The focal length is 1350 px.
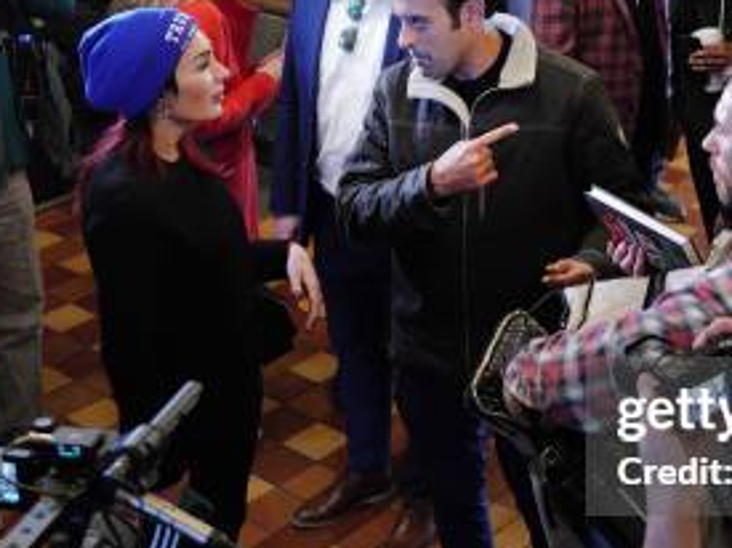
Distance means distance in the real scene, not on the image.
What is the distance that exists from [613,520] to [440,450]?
0.86 metres

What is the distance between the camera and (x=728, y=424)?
146 centimetres

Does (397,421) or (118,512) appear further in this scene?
(397,421)

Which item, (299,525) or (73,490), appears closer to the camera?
(73,490)

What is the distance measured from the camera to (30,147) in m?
3.57

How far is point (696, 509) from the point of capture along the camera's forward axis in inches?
55.9

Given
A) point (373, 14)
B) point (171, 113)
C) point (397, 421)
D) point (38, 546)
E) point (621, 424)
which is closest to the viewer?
point (38, 546)

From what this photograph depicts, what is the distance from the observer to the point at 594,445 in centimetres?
168

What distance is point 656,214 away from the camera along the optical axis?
2521 mm

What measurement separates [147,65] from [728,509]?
48.1 inches

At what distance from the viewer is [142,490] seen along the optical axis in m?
1.44

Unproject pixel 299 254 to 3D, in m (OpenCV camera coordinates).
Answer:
(-0.13, -0.04, 2.62)

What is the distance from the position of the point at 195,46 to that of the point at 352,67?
0.71 m

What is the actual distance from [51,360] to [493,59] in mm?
2147

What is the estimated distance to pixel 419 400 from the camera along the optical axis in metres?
2.54

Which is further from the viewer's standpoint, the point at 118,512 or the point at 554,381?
the point at 554,381

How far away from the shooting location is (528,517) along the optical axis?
2425mm

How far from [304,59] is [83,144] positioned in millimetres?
2095

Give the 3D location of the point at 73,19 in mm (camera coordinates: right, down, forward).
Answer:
(-854, -744, 3990)

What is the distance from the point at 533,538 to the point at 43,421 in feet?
4.12

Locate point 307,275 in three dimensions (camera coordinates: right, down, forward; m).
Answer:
(-0.11, 0.00, 2.63)

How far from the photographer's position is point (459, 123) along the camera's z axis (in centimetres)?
240

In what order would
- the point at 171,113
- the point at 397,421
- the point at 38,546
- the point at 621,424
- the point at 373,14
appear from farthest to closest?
the point at 397,421
the point at 373,14
the point at 171,113
the point at 621,424
the point at 38,546
